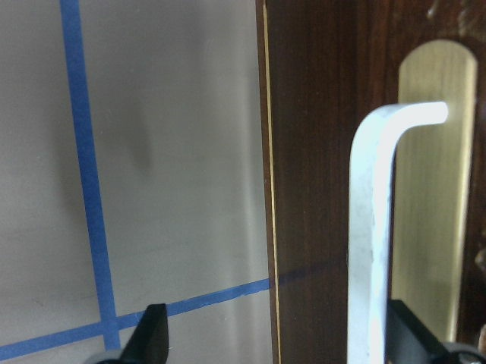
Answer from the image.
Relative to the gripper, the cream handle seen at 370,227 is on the right.
